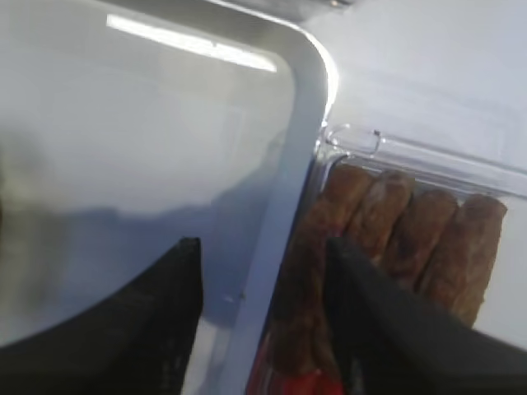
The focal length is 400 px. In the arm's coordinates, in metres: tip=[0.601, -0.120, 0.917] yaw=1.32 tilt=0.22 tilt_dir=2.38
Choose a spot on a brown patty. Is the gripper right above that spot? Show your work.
Brown patty: at (300, 271)
Where the gripper would land: (245, 202)
Offset right in the image: about 0.016 m
Offset up in the image: about -0.010 m
Image right, in the arm's axes = (cos(yaw), sin(yaw)) = (cos(1.32), sin(1.32)) = (0.248, 0.969)
Image up, in the arm's axes = (-sin(yaw), cos(yaw)) = (-0.969, 0.248)
Move = offset right * image right + offset up * image up = 0.016 * (0.248, 0.969) + (-0.010) * (-0.969, 0.248) = (0.014, 0.013) m
New position = tip + move = (0.601, -0.120) + (0.014, 0.013) = (0.615, -0.107) m
Distance to move = sqrt(0.014^2 + 0.013^2) = 0.019 m
Lined up (within 0.02 m)? 0.019 < 0.02, so yes
